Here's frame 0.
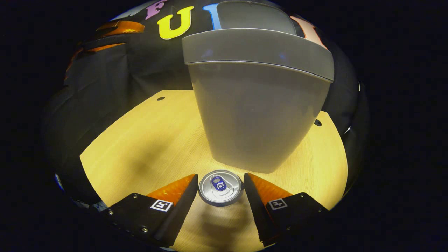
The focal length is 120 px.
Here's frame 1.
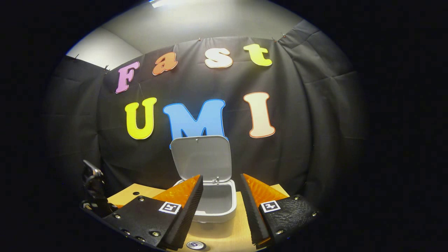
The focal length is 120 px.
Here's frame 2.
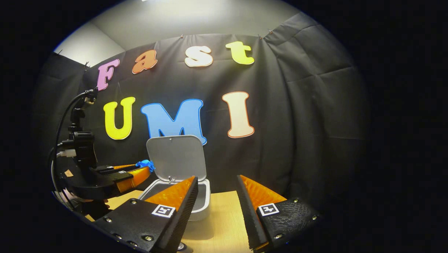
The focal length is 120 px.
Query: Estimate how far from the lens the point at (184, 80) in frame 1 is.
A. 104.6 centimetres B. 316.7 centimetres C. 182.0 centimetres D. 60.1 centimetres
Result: D.
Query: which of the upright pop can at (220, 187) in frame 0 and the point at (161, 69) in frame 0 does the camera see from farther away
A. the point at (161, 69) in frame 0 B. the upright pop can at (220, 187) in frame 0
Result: A.
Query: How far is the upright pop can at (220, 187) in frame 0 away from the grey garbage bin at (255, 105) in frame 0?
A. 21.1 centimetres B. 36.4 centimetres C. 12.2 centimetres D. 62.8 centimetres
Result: C.
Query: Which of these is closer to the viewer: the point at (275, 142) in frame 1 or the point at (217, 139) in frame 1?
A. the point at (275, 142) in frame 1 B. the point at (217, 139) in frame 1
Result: B.
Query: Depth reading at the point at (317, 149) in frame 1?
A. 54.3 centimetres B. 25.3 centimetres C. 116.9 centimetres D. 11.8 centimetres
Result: A.
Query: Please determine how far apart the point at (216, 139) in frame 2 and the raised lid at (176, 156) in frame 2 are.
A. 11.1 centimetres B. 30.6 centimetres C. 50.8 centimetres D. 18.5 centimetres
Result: B.
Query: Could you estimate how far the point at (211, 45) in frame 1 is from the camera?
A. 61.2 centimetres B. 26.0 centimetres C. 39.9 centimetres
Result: A.
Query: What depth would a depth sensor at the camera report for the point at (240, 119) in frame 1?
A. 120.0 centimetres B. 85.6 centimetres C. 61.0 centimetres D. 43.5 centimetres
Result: C.
